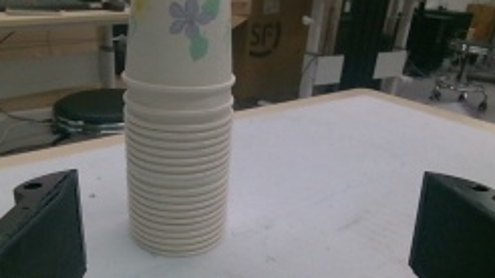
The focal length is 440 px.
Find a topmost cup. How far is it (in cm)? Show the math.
Pixel: (182, 43)
Edges: (131, 18), (230, 18)
Apparent size = 230 − 131 = 99 px
Physical size ≈ 5.6 cm
Depth = focal length × physical size ÷ apparent size = 440 × 5.6 ÷ 99 = 24.9 cm
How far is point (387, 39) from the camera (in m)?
2.729
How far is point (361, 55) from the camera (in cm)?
142.1
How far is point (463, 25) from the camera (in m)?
4.136
